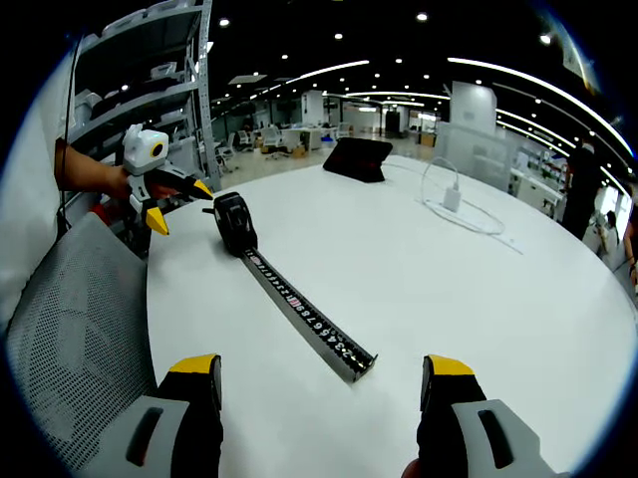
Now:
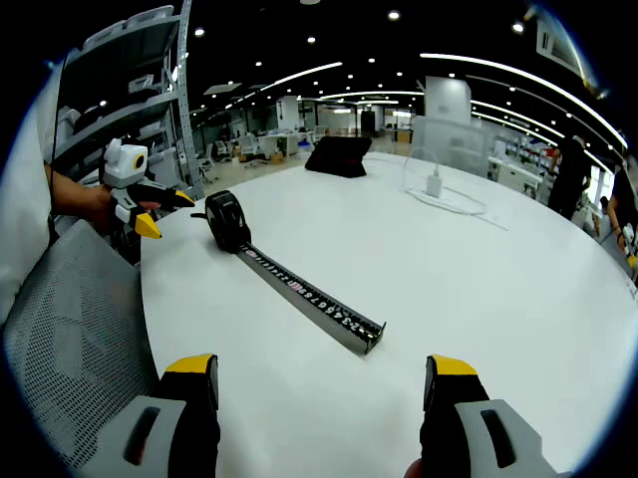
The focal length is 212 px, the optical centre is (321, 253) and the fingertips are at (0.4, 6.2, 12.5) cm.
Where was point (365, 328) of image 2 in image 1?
[357, 356]
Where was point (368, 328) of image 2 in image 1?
[360, 356]
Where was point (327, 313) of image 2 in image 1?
[321, 335]
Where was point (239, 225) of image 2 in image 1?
[246, 229]
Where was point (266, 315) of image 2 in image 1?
[264, 326]
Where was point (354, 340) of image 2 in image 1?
[344, 367]
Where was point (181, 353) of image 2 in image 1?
[183, 354]
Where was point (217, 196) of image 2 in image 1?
[225, 199]
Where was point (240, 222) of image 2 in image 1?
[247, 226]
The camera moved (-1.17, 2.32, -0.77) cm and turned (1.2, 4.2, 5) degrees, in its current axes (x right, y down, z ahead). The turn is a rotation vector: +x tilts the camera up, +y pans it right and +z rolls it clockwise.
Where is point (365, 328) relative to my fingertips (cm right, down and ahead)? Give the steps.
Match in image 1: (357, 356)
Lens distortion: too large to triangulate
Estimated depth ≈ 16.9 cm
Right of the camera ≈ 3.7 cm
Down from the camera ≈ 6.4 cm
From the fingertips = (right, down, depth) - fingertips = (3.7, 6.4, 16.9) - (0.4, 6.2, 12.5) = (3.3, 0.2, 4.4) cm
Between the fingers? no
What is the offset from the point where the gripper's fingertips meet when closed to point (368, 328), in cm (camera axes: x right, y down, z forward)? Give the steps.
Match in image 1: (360, 356)
Lens distortion: too large to triangulate
Estimated depth ≈ 16.9 cm
Right of the camera ≈ 4.0 cm
Down from the camera ≈ 6.4 cm
From the fingertips = (right, down, depth) - fingertips = (4.0, 6.4, 16.9) - (0.4, 6.2, 12.5) = (3.6, 0.2, 4.4) cm
Between the fingers? no
